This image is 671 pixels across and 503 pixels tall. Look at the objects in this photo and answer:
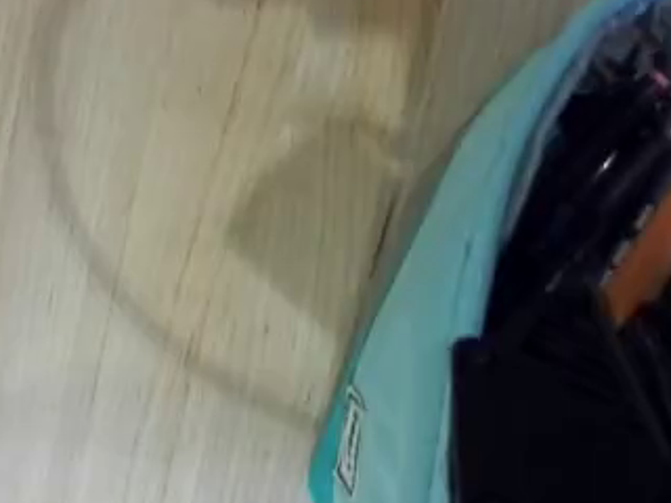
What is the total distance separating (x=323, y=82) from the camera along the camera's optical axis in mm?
288

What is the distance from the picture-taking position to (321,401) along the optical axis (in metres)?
0.31

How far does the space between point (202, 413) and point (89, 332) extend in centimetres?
5.3

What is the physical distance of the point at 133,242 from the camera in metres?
0.30

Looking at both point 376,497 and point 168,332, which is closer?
point 376,497

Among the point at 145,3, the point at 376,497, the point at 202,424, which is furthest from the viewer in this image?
the point at 202,424

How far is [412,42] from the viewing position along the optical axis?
28.4 centimetres

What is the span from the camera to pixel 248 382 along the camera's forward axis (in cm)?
30.7

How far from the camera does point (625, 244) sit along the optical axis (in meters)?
0.25

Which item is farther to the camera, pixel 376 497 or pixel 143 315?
pixel 143 315

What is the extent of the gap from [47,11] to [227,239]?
10.2cm

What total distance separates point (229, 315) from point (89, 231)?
0.06 m

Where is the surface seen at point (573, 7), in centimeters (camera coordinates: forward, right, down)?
(27.7, 8.9, -9.1)

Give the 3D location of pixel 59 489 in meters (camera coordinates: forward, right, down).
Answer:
(0.319, -0.108, 0.095)

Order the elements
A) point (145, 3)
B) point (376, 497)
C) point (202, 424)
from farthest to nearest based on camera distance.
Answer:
point (202, 424) > point (145, 3) > point (376, 497)

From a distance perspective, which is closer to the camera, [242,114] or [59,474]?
[242,114]

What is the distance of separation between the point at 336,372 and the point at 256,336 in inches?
1.34

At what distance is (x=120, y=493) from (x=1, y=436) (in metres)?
0.05

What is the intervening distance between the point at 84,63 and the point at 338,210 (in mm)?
105

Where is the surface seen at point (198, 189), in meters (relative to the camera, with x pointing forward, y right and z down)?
(0.298, -0.051, -0.023)

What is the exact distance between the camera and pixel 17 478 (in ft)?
1.05

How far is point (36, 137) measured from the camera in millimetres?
299

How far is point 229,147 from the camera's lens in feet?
0.97
